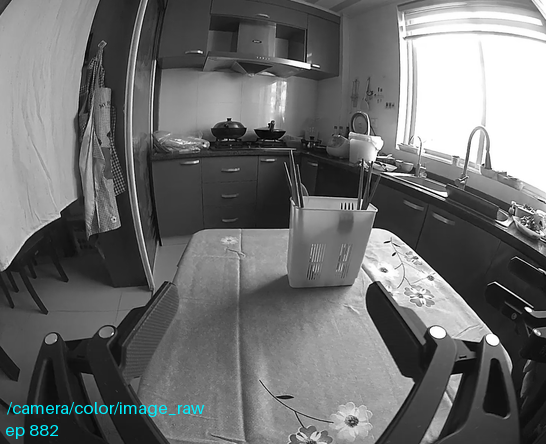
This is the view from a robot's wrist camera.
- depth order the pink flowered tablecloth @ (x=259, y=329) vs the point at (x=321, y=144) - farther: point at (x=321, y=144)
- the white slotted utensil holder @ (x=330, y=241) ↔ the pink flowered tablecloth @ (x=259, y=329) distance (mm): 181
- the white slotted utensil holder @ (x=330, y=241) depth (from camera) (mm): 368
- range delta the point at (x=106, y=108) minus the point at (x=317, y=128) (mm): -1576
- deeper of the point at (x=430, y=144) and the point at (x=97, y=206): point at (x=430, y=144)
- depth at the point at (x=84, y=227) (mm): 1467
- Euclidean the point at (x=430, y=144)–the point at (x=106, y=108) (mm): 2162
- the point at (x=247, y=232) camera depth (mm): 612
